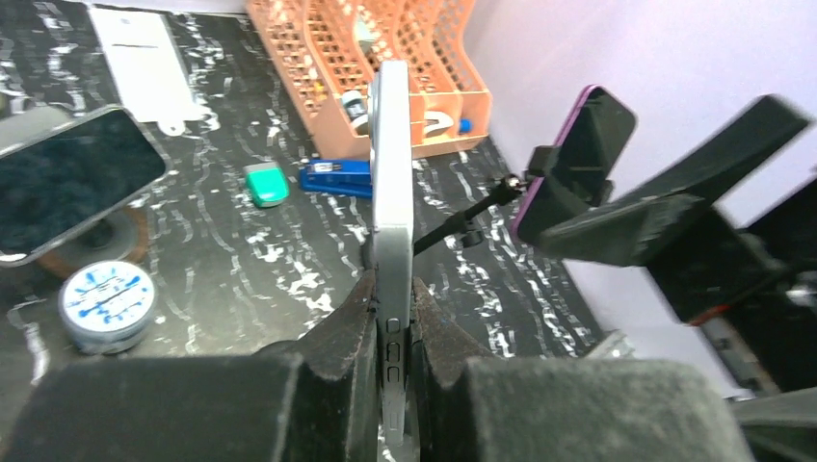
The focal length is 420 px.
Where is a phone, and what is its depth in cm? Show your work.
Position in the image: (77, 172)
Edge pixels: (40, 135), (91, 225)
Size in pixels = sqrt((91 - 40)^2 + (225 - 135)^2) = 103 px
Physical size ≈ 7.7 cm
Depth = focal length * physical size / size in pixels = 420 * 7.7 / 103 = 31.4 cm
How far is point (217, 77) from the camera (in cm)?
56.7
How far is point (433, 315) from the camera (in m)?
0.10
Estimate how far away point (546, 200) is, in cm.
35.8
